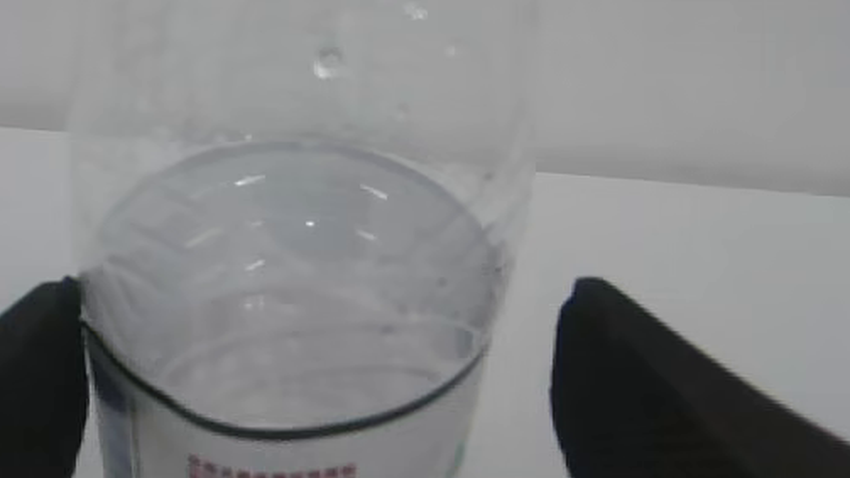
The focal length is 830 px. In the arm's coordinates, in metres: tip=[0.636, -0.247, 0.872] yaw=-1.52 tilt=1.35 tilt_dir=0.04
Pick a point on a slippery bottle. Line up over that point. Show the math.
Slippery bottle: pixel (296, 271)
Spot straight below the gripper: below the image
Gap right in the image: about 0.004 m
Gap up in the image: about 0.136 m
Image right, in the arm's axes = (cos(yaw), sin(yaw)) = (cos(-1.52), sin(-1.52)) = (0.051, -0.999)
Image up, in the arm's axes = (-sin(yaw), cos(yaw)) = (0.999, 0.051)
Move = gap right * image right + gap up * image up = 0.004 * (0.051, -0.999) + 0.136 * (0.999, 0.051) = (0.136, 0.003) m
Target = tip + move = (0.636, -0.247) + (0.136, 0.003) = (0.772, -0.244) m
Distance to move = sqrt(0.136^2 + 0.003^2) = 0.136 m
Lined up before the move (within 0.02 m)? 0.136 >= 0.02, so no
